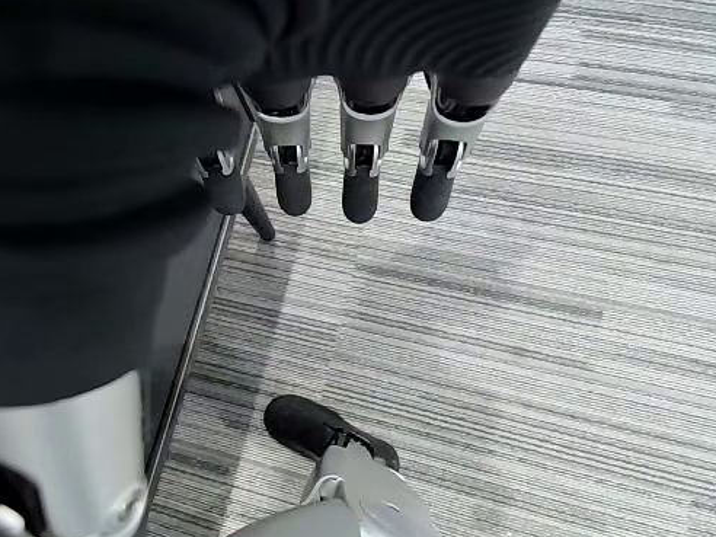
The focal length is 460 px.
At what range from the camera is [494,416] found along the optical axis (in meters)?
0.565

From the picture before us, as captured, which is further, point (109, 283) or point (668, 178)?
point (668, 178)

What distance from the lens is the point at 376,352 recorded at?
60.9 cm

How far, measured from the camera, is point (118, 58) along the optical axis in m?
0.051

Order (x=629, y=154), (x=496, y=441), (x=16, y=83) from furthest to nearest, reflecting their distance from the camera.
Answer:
(x=629, y=154), (x=496, y=441), (x=16, y=83)

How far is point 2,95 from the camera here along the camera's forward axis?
0.149ft

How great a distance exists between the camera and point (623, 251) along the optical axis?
1.995ft

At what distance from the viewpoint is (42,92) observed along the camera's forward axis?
0.047 m

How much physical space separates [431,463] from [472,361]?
0.138 m

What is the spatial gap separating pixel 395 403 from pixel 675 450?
0.323 m

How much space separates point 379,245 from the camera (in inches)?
25.69

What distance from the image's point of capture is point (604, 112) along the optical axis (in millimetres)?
666

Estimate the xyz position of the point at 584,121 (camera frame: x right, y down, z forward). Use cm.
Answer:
(30.1, -19.4, 66.6)

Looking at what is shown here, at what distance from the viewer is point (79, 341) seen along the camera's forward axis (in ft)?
0.207

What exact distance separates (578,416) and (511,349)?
0.108 meters

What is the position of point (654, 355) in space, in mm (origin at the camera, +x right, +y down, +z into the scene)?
(352, 106, 569)

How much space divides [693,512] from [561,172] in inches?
17.15

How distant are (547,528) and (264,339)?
1.383 feet

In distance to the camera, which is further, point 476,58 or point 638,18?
point 638,18

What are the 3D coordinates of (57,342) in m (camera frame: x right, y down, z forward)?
(-0.043, 0.010, 0.061)

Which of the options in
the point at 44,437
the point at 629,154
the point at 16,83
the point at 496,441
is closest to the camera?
the point at 16,83

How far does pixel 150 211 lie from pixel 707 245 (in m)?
0.706

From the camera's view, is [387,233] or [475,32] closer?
[475,32]
